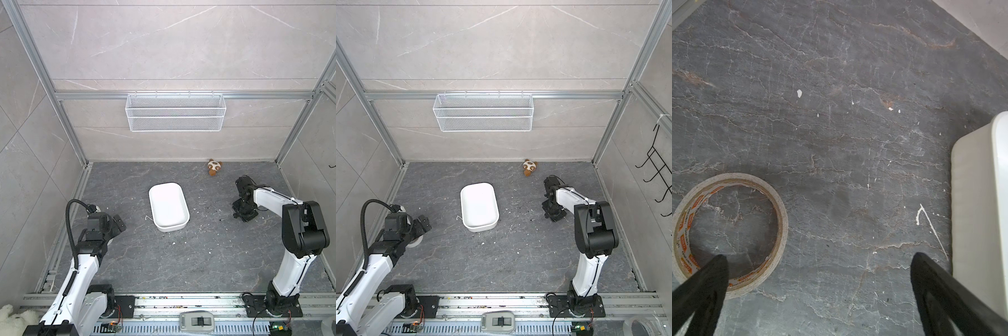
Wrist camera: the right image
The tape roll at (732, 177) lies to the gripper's left.
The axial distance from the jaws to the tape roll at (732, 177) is 3.1 inches.
